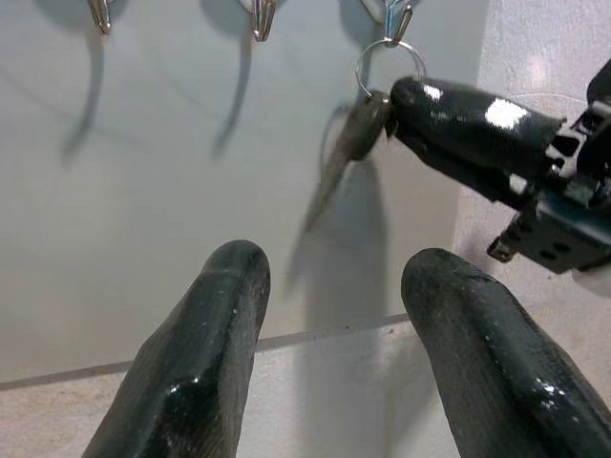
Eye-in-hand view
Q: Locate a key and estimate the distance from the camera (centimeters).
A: (345,142), 19.6 centimeters
